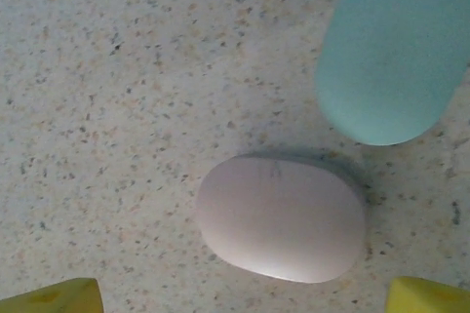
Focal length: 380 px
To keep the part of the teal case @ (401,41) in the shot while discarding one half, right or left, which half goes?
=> left
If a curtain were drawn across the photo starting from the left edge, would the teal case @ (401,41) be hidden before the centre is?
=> no
